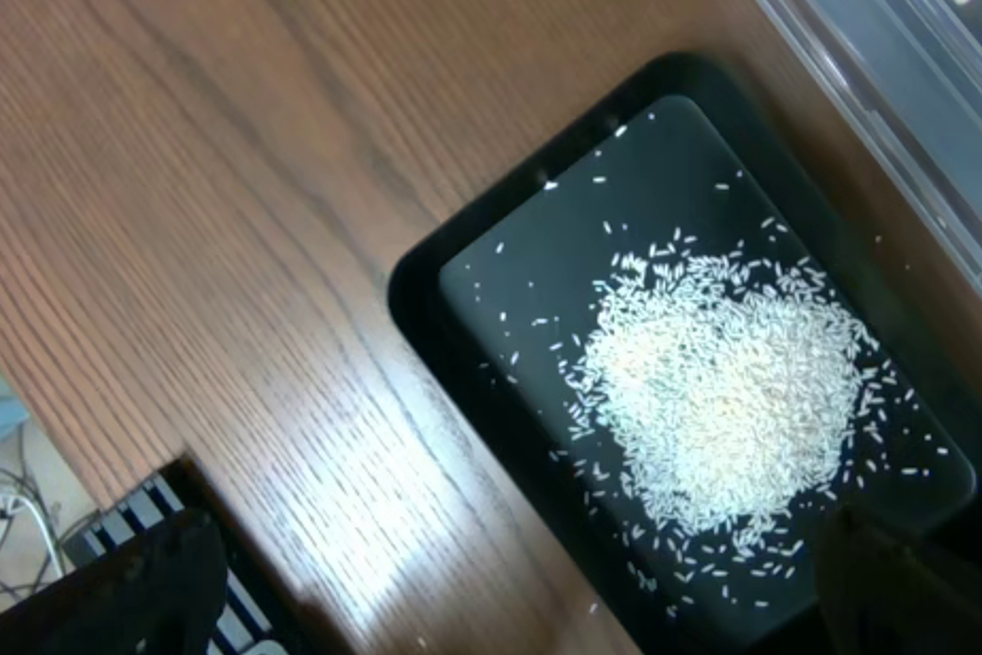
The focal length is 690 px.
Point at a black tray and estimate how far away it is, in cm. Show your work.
Pixel: (666, 162)
Opposite edges: (551, 526), (879, 279)
Size in pixels = √((879 − 551)² + (526 − 279)²) = 411 px
Real size ≈ 20.3 cm
Depth = focal length × real size ÷ size in pixels = 690 × 20.3 ÷ 411 = 34.1 cm
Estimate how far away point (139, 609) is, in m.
0.085
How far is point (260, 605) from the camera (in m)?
0.365
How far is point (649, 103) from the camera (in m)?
0.341
